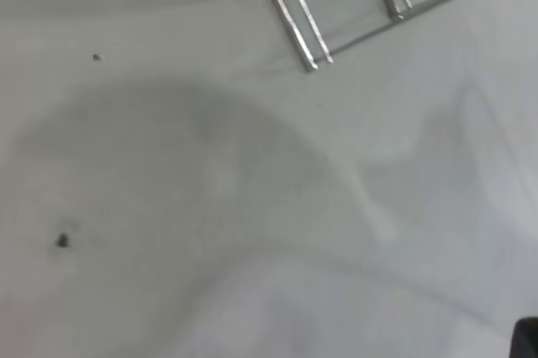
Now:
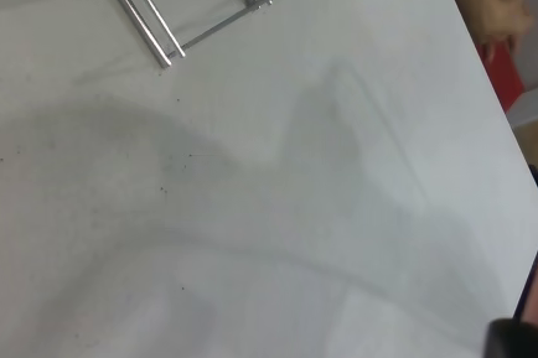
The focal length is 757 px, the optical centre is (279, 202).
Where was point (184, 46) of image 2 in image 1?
[331, 52]
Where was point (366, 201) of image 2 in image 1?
[485, 224]
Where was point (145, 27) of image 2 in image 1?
[297, 32]
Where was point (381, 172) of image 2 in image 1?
[502, 197]
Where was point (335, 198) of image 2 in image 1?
[455, 218]
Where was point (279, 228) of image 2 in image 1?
[400, 242]
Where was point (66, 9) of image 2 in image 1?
[228, 10]
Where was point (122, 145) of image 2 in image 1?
[265, 145]
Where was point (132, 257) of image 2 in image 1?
[265, 253]
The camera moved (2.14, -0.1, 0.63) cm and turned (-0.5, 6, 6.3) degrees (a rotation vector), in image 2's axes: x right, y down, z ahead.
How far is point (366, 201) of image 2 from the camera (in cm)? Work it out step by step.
In image 1: (485, 224)
Lens distortion: small
With the camera's turn undone = (485, 224) rotated by (0.5, -6, -6.3) degrees = (403, 199)
Disparity in x = 403 - 366 = 37 px
Pixels from centre = 403 - 279 = 124 px
Depth = (focal length * move right - pixels from centre * move ahead) / disparity = (757 * 2.14 - 124 * 0.63) / 37 = (1619.98 - 78.12) / 37 = 1541.86 / 37 = 41.7 cm
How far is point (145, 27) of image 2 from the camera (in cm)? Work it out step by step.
In image 1: (297, 32)
Lens distortion: small
With the camera's turn undone = (297, 32) rotated by (0.5, -6, -6.3) degrees = (198, 28)
Disparity in x = 198 - 145 = 53 px
Pixels from centre = 198 - 279 = -81 px
Depth = (focal length * move right - pixels from centre * move ahead) / disparity = (757 * 2.14 - (-81) * 0.63) / 53 = (1619.98 - (-51.03)) / 53 = 1671.01 / 53 = 31.5 cm
